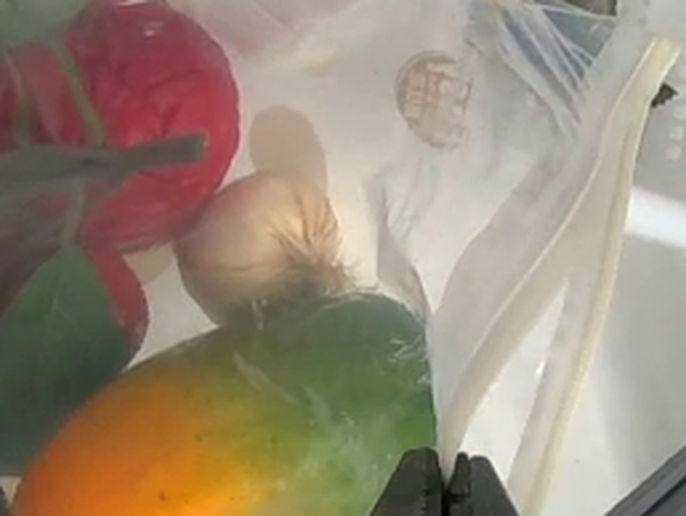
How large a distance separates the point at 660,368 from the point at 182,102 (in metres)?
0.371

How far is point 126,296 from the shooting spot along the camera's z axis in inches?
9.83

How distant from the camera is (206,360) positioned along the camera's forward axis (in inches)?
9.10

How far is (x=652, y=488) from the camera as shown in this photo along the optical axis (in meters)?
0.561

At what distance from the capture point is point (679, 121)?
0.515 metres

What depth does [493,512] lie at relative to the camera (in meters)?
0.112

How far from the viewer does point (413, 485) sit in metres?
0.122

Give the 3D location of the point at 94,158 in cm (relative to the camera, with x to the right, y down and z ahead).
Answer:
(-6.0, -2.4, 26.3)

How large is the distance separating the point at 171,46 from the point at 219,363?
92 millimetres

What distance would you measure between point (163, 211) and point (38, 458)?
0.216 ft

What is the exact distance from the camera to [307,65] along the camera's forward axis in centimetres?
29.1

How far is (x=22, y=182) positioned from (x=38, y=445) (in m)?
0.065

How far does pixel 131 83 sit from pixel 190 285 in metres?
0.056

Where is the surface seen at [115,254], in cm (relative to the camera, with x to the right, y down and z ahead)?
(-5.3, -0.1, 25.5)

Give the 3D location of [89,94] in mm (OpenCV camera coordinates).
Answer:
(-62, -40, 268)

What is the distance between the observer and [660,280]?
21.59 inches

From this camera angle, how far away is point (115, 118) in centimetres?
26.6
